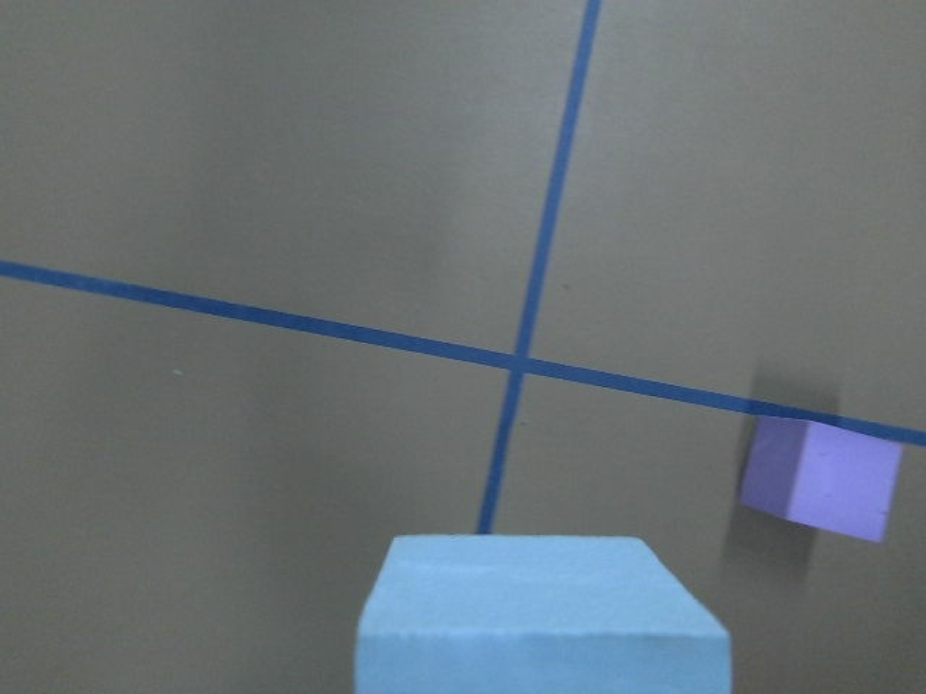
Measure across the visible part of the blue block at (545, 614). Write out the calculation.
True span ≈ 5.5 cm
Edges: (363, 614), (709, 614)
Apparent span = 709 − 363 = 346 px
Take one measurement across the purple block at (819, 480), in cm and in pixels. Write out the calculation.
True span ≈ 5.9 cm
Edges: (809, 523), (833, 427)
Apparent span = √((833 − 809)² + (523 − 427)²) = 99 px
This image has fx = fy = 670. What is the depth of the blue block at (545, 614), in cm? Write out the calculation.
Distance from the camera = focal length × true span ÷ apparent span = 670 × 5.5 ÷ 346 = 10.7 cm
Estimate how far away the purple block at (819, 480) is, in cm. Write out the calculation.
Distance from the camera = focal length × true span ÷ apparent span = 670 × 5.9 ÷ 99 = 39.9 cm
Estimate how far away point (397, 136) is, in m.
0.442
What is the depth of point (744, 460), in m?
0.450
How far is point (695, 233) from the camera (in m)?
0.456
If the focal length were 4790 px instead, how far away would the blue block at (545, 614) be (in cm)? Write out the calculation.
Distance from the camera = focal length × true span ÷ apparent span = 4790 × 5.5 ÷ 346 = 76.1 cm
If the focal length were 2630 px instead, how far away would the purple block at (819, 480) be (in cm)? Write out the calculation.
Distance from the camera = focal length × true span ÷ apparent span = 2630 × 5.9 ÷ 99 = 156.7 cm
